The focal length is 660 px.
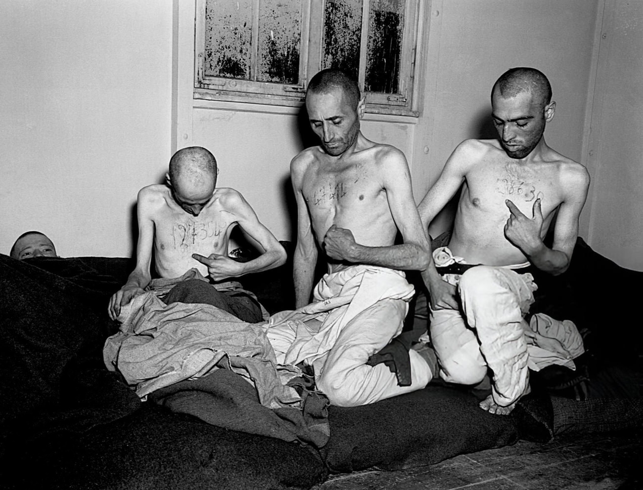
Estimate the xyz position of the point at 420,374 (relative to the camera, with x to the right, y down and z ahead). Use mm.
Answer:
(424, 558, 2820)

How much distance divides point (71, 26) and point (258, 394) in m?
2.61

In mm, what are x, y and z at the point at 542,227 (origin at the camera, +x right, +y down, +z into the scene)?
(1049, -83, 3109)

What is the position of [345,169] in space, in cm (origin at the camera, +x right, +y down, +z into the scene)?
(12, -36, 311)

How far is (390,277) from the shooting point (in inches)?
116

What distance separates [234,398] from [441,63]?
3.20m

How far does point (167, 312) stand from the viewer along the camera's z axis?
9.10 ft

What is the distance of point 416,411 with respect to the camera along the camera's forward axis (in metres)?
2.61

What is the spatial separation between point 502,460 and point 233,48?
9.57 ft

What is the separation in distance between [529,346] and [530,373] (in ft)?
0.55

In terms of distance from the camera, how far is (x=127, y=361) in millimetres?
2549

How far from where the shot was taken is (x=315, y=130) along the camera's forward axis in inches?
122

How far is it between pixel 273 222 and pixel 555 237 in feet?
6.51

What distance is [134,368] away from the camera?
2.51 m

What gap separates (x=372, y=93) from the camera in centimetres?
458

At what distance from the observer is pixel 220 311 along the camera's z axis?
277 cm

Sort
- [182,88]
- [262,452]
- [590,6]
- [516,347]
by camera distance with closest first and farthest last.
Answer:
[262,452] < [516,347] < [182,88] < [590,6]

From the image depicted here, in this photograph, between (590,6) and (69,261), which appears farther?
(590,6)

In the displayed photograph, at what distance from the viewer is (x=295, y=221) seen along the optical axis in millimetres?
4539

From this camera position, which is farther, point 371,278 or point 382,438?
point 371,278

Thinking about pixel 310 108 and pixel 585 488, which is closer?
pixel 585 488

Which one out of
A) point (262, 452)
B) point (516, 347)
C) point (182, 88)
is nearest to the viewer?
point (262, 452)

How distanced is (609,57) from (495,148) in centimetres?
254
